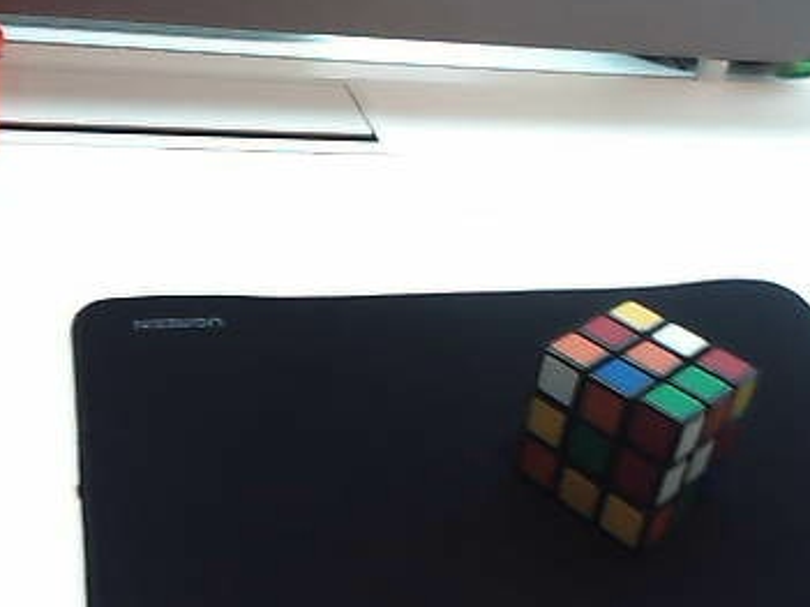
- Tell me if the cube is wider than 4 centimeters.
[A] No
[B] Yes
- [B] Yes
